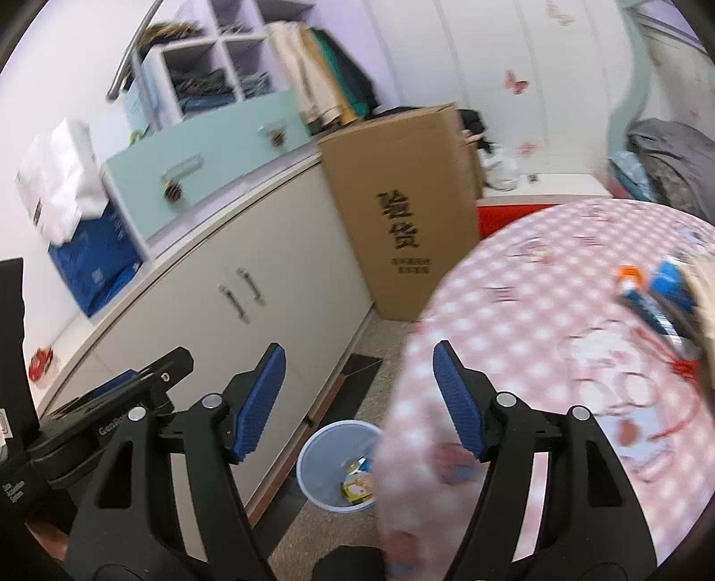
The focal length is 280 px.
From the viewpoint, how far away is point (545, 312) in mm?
189

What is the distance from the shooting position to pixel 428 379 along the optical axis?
0.610 feet

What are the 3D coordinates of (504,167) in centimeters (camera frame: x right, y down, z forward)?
(65.8, -54.2, 101.8)

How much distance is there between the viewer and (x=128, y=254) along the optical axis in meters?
0.540

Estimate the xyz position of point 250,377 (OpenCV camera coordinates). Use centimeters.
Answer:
(-3.8, 3.1, 9.0)

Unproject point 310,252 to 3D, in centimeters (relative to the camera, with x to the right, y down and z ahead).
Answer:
(-15.3, -12.4, 89.7)

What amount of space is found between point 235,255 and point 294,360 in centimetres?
38.7

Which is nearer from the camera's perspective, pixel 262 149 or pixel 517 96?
pixel 262 149

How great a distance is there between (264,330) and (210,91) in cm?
74.7

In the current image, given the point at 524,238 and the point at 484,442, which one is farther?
the point at 524,238

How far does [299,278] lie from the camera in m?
0.859

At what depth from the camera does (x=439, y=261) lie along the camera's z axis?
945 mm

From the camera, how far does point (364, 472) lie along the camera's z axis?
0.674m

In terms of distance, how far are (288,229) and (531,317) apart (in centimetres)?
73.5

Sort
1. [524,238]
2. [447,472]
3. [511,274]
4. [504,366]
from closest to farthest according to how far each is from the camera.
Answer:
[447,472] → [504,366] → [511,274] → [524,238]

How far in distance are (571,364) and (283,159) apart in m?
0.984

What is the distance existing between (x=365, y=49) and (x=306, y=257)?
1115 mm

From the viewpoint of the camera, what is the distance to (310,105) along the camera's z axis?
0.862m

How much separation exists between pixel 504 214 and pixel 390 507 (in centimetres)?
120.9

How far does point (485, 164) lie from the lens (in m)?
1.042

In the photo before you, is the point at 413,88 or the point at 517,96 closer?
the point at 517,96

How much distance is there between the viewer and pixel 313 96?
2.792 feet

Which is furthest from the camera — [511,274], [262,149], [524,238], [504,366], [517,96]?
[517,96]
